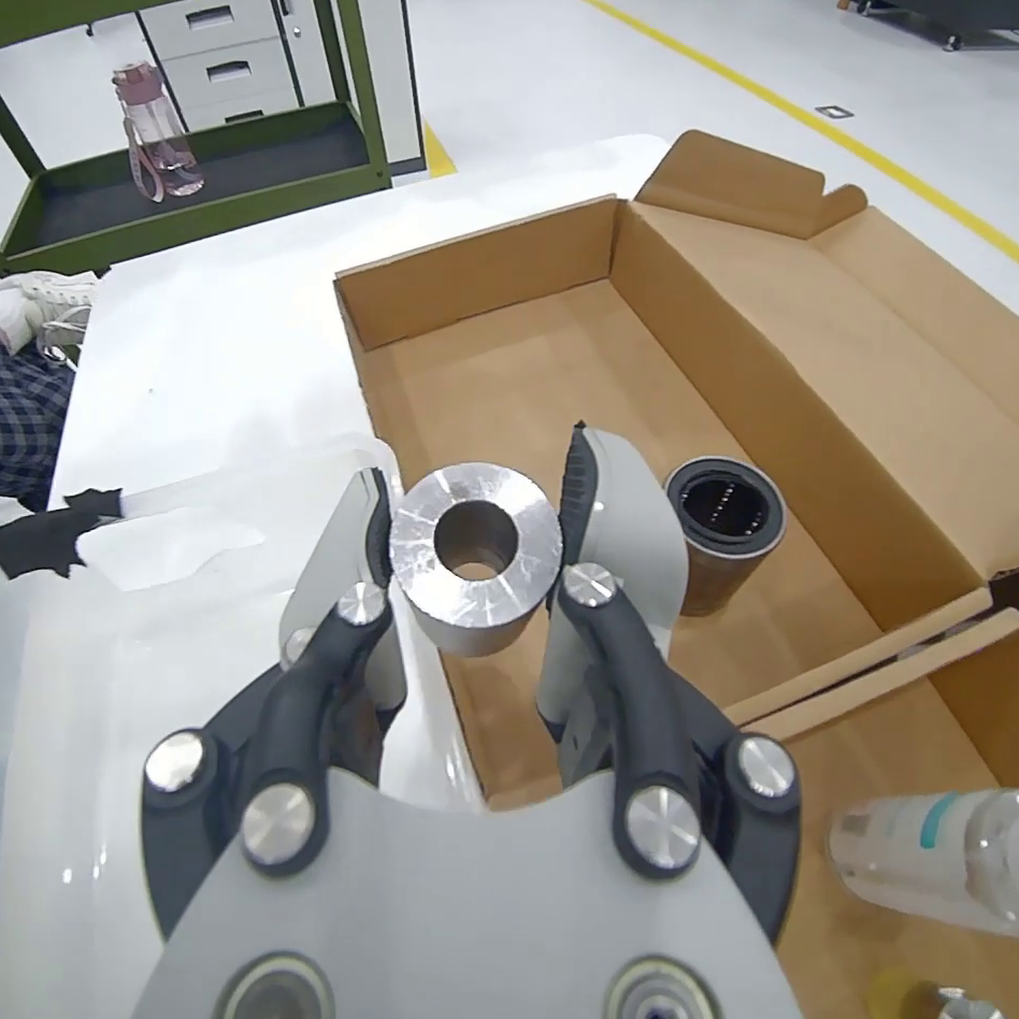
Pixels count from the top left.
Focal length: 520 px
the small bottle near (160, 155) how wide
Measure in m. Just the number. 0.098
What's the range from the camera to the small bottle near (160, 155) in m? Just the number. 0.918
